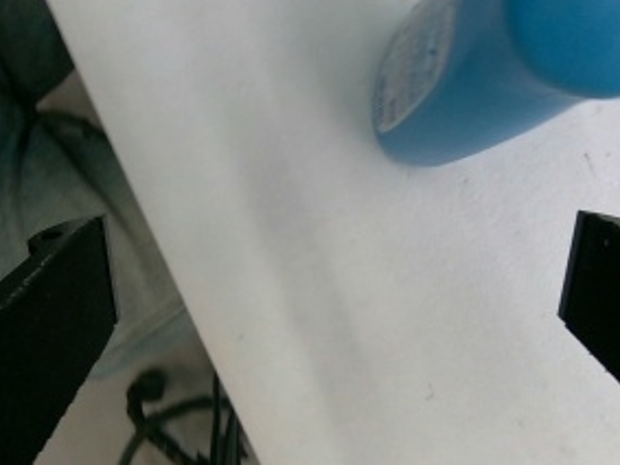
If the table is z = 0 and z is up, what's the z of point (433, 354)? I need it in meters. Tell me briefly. Its height is 0.000m.
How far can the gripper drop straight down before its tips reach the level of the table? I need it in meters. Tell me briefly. The drop is 0.150m.
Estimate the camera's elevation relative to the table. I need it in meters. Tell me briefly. The camera is at 0.262m.
